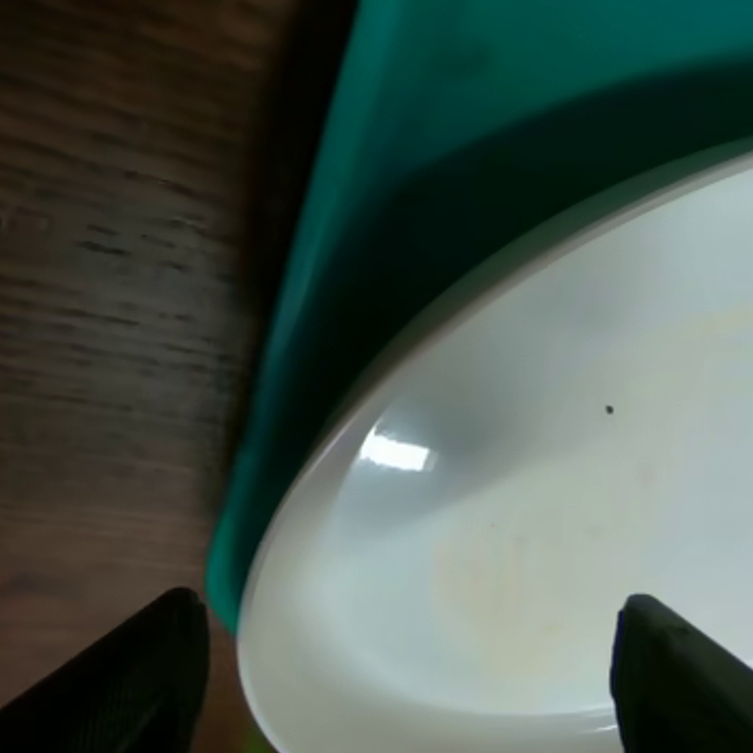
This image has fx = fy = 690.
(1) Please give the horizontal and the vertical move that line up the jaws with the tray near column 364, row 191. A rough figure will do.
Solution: 1 cm to the left and 5 cm up, then it's aligned.
